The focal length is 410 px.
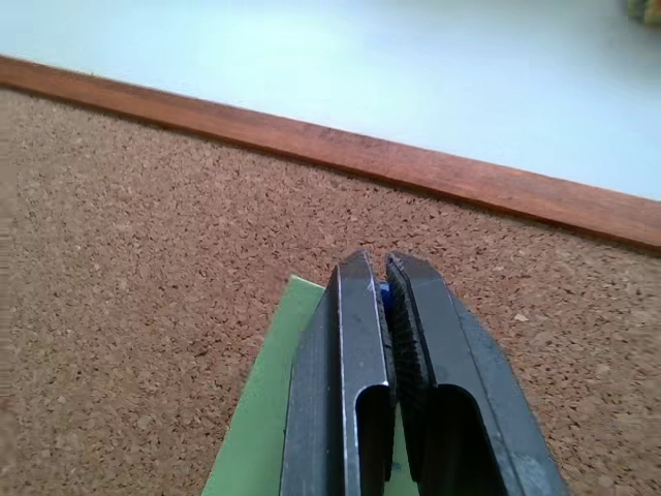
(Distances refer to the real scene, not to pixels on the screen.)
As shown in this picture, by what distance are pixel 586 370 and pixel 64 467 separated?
136 millimetres

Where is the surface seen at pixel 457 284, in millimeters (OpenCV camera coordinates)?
(39, 11, 120)

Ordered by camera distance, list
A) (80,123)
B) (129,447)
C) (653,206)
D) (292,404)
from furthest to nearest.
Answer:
(80,123)
(653,206)
(129,447)
(292,404)

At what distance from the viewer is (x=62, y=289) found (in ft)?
0.433

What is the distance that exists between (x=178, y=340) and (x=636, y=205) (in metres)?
0.146

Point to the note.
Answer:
(259, 424)

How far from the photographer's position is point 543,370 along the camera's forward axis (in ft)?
0.343

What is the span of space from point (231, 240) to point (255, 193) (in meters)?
0.021

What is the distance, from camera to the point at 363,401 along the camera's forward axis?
59 millimetres

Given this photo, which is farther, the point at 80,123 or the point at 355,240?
the point at 80,123

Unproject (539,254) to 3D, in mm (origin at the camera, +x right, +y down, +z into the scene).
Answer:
(65, 2, 123)

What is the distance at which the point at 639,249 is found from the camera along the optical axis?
12.0 cm

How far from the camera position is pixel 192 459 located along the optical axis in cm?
10.1

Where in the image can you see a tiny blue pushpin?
[384,296]

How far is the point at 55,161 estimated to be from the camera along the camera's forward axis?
167 mm

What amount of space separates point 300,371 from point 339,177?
9.4 cm

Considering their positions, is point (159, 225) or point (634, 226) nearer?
point (634, 226)

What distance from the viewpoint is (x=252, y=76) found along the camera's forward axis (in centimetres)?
18.0

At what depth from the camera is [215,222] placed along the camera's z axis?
0.461ft
